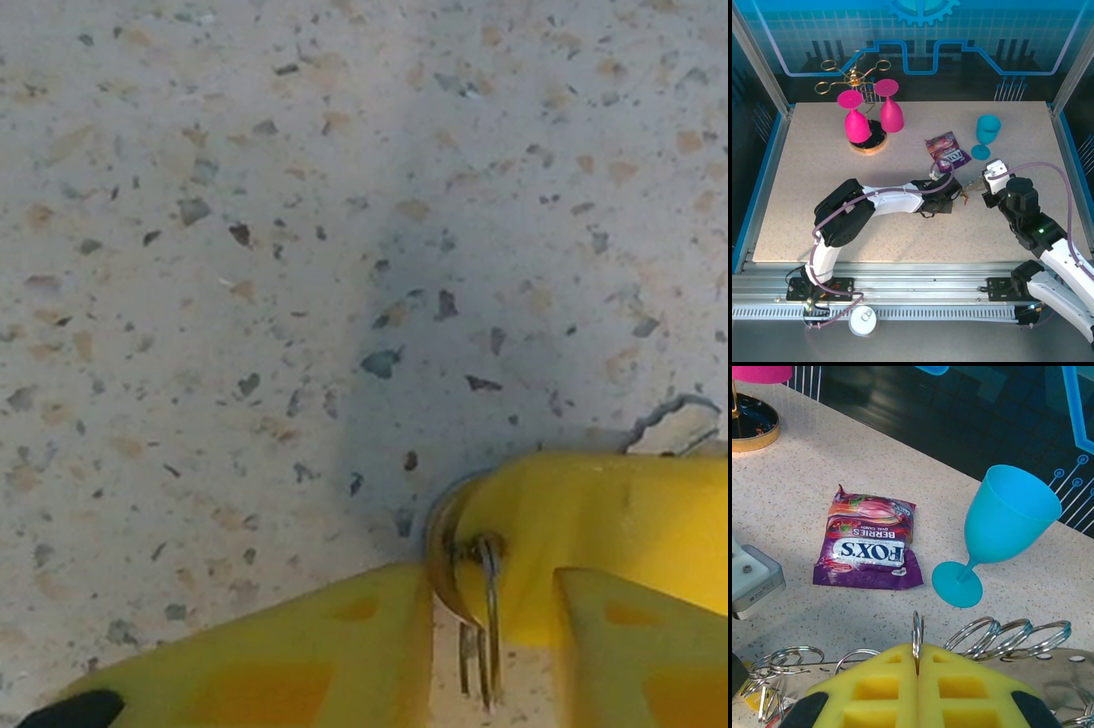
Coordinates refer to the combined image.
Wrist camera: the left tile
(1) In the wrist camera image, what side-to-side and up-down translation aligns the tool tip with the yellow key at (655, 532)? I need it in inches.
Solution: 0.7 in right and 0.2 in up.
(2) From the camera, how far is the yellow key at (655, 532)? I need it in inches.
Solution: 3.9 in, roughly.
